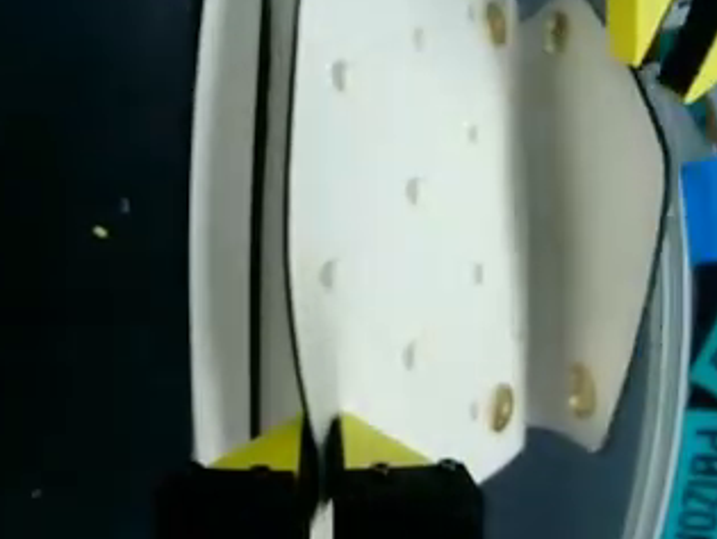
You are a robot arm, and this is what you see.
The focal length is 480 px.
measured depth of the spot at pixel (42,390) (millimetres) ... 104
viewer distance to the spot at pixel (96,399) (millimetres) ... 115
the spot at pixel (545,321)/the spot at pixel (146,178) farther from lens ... spot at pixel (545,321)
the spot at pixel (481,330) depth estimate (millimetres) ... 161
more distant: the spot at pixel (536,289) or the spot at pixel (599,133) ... spot at pixel (536,289)
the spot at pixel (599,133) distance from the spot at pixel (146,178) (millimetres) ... 151
